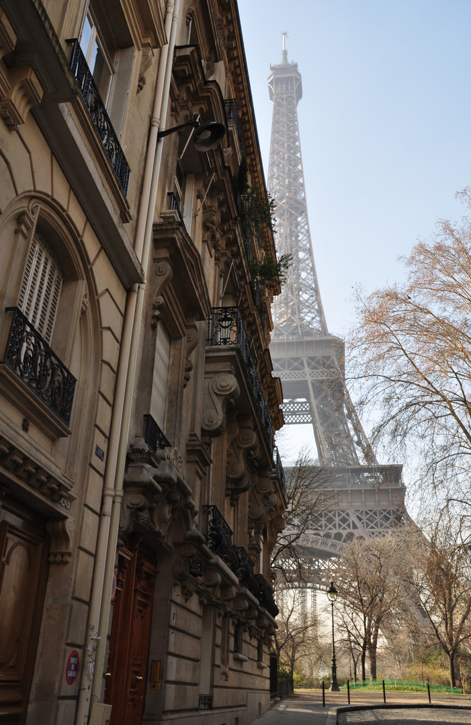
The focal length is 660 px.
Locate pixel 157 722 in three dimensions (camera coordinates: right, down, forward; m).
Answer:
(-1.13, 5.25, 9.55)

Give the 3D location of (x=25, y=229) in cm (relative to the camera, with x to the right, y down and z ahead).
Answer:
(-204, -129, 636)

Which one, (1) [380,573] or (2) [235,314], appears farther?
(1) [380,573]

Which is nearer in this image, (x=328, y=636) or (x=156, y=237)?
(x=156, y=237)

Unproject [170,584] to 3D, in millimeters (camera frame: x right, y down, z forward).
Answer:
(-1046, 3600, 10641)

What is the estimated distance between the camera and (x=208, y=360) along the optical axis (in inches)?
558

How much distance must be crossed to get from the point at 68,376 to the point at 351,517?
67.7 meters

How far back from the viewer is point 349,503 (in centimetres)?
7219

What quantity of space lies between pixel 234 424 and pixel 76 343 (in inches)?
357

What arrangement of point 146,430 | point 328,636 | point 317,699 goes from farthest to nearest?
1. point 328,636
2. point 317,699
3. point 146,430

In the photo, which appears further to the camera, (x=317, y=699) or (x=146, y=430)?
(x=317, y=699)

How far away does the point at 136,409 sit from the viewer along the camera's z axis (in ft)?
31.7

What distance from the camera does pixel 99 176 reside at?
790cm

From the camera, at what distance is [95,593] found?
7359mm

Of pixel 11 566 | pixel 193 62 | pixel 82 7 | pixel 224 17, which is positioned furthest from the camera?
pixel 224 17

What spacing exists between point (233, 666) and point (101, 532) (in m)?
10.2

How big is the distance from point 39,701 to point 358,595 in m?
48.4

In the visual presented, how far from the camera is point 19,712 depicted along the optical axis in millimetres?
6047

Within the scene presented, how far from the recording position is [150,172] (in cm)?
1035

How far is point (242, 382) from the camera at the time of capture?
48.8 feet

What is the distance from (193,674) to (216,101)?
38.2 feet

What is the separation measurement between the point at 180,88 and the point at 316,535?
62.3 m

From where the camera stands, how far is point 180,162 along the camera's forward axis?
1417 cm
